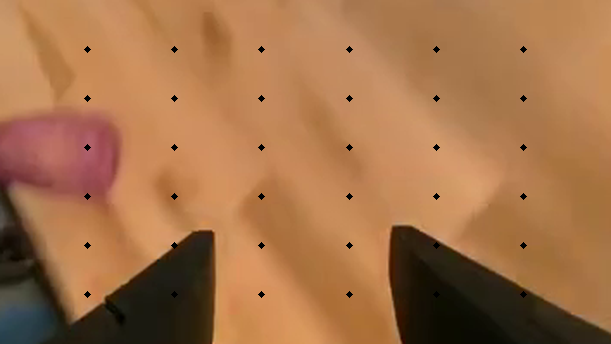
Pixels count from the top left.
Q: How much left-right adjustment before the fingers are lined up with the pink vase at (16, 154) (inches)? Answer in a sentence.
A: The lateral shift required before the jaws line up with the pink vase at (16, 154) is 6.9 in left.
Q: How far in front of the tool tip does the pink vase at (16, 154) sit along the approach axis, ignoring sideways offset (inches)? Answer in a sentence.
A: The remaining forward travel before the fingers are even with the pink vase at (16, 154) is 10.5 in.
